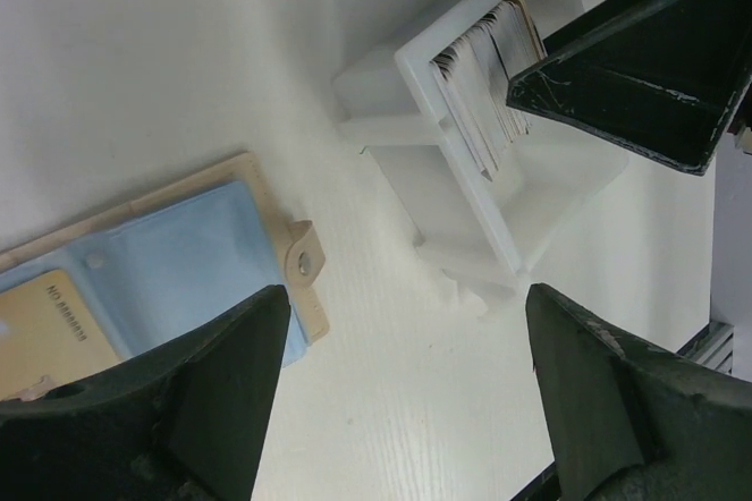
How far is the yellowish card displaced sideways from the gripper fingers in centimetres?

left 14.4

